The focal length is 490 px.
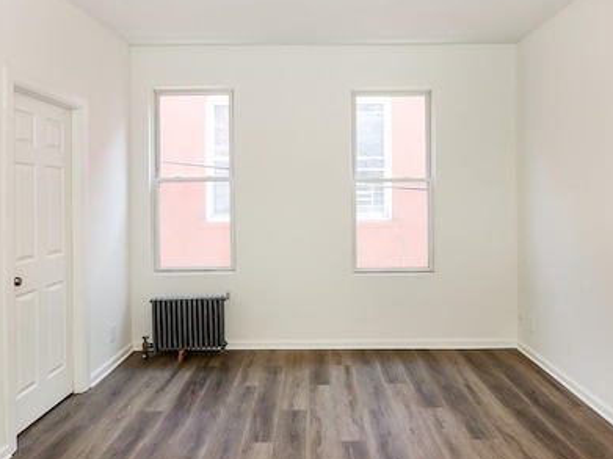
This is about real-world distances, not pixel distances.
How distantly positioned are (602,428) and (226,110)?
403cm

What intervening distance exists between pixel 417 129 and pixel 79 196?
302 centimetres

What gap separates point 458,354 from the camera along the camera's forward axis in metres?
4.45

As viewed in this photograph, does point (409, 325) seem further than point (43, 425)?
Yes

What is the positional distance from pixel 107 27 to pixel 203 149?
1256 millimetres

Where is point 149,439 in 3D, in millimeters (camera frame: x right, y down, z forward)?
(-927, 1256, 2956)

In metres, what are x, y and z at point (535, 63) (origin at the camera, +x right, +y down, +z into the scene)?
(1.97, -1.43, 4.16)

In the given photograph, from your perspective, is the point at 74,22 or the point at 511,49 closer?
the point at 74,22

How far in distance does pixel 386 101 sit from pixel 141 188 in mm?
2473

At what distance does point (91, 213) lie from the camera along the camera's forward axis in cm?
394

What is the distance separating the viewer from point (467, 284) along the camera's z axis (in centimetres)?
463

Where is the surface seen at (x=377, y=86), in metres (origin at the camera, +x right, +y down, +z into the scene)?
(0.68, -1.34, 4.68)

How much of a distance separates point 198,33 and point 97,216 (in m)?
1.77

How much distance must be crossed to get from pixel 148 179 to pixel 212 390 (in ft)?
7.01

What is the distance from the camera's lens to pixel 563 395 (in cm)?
341

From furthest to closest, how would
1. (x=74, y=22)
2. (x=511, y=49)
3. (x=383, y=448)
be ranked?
(x=511, y=49) > (x=74, y=22) > (x=383, y=448)

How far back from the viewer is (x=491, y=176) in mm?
4631

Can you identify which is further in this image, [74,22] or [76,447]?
[74,22]

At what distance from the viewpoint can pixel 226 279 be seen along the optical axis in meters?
4.76

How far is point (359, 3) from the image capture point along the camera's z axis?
3.65 metres

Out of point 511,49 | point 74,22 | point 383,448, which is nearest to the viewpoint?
point 383,448

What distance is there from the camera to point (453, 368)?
13.3 ft

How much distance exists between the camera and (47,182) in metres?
3.44
